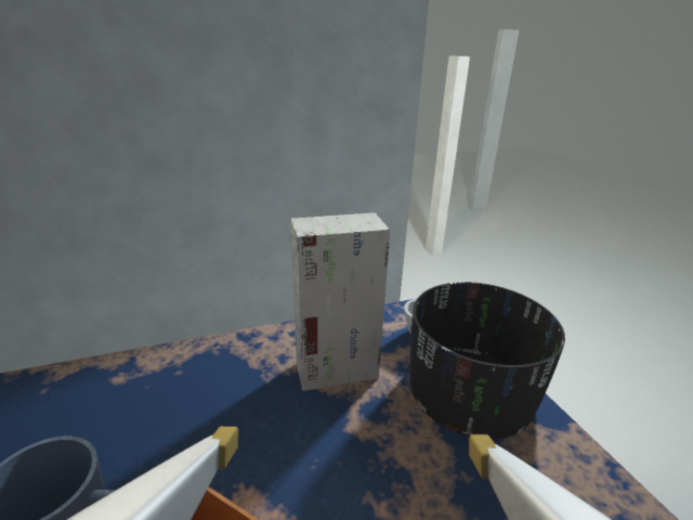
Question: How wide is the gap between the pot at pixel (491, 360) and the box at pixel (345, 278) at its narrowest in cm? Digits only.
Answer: 3

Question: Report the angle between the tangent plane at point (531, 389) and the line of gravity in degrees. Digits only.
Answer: 2

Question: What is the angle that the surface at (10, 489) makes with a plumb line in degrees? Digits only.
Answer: 4

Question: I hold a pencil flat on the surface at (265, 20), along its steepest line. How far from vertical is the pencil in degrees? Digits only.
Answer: 0

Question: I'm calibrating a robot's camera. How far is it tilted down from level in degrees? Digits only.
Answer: 27

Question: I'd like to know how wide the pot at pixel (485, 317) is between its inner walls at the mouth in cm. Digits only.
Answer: 16

